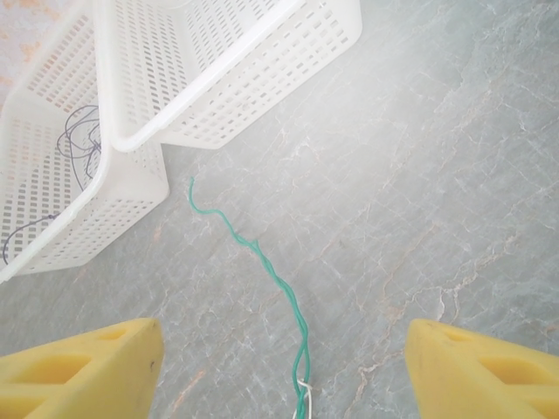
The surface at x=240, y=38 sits 0.234 meters from the camera.
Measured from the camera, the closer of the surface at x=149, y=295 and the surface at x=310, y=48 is the surface at x=310, y=48.
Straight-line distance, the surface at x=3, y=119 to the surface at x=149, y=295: 0.392 meters.
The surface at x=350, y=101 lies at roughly 0.298 meters from the camera.
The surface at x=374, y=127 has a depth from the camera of 0.279 meters.
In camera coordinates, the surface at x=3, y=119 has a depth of 0.521 meters.
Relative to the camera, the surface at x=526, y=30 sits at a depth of 0.232 meters.
